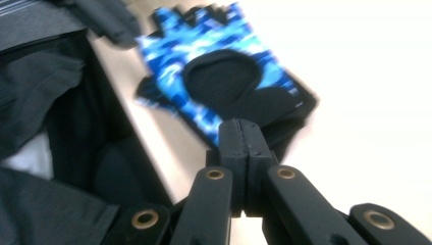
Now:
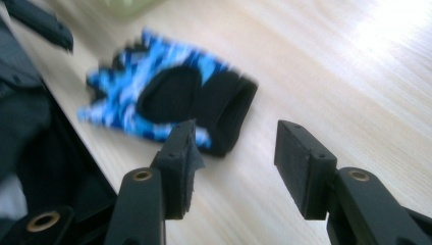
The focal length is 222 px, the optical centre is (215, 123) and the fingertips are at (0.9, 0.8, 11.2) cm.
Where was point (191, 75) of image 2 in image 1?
[251, 71]
